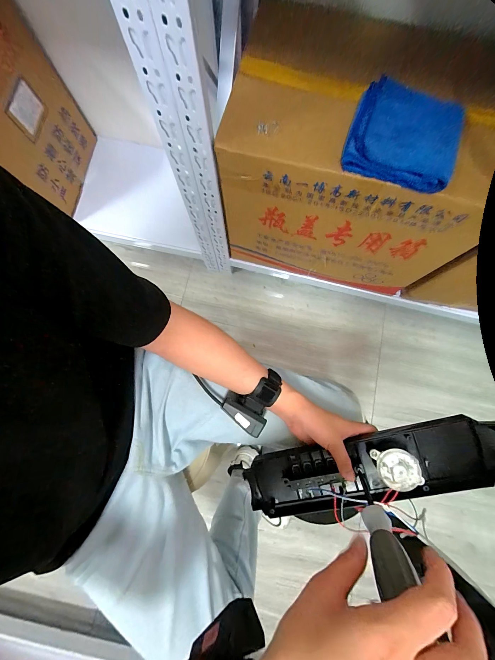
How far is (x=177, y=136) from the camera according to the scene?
0.48 metres

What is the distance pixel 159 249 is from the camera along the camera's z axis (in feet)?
3.25

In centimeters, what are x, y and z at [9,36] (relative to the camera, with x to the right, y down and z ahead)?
(-69.5, -85.6, 74.9)

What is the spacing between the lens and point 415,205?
490mm

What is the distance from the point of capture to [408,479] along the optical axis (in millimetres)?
342

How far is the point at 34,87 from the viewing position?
2.700 feet

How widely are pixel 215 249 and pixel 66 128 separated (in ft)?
2.37

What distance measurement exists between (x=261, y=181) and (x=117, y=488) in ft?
1.97

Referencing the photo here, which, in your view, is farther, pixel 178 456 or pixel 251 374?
pixel 178 456

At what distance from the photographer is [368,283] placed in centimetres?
84.2

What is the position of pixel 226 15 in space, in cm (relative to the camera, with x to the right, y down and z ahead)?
(-4.3, -63.8, 52.2)

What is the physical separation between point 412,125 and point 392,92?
7.0 centimetres

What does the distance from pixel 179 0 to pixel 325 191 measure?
33.4 cm

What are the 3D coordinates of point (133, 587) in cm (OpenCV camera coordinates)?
(-17.1, 38.5, 38.5)

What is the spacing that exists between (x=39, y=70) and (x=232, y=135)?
2.798 ft

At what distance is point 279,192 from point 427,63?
0.50 metres

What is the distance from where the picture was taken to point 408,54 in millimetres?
610

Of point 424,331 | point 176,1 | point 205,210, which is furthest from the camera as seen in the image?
point 424,331

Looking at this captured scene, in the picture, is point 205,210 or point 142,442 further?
point 205,210

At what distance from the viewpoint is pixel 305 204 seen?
0.57 meters

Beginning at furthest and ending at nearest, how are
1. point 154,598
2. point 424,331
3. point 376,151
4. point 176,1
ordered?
point 424,331 → point 376,151 → point 154,598 → point 176,1

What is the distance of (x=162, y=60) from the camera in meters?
0.37

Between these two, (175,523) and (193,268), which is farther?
(193,268)
